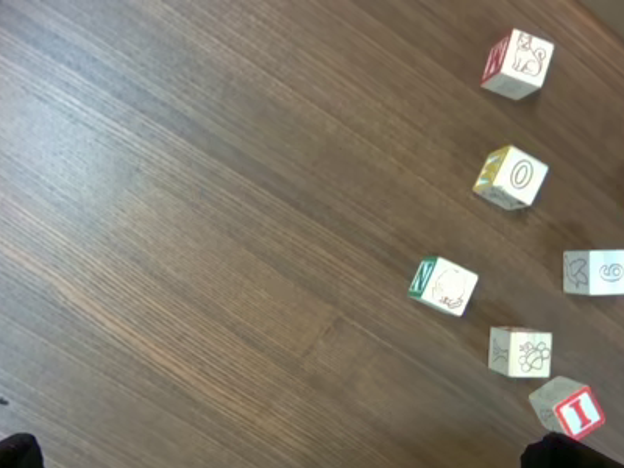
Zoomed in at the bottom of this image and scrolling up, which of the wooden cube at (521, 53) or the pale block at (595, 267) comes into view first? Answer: the pale block
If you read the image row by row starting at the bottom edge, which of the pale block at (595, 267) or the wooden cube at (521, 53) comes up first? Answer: the pale block
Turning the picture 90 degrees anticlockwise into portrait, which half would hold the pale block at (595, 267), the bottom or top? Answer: top
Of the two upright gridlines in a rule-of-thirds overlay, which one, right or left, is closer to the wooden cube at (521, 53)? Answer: right
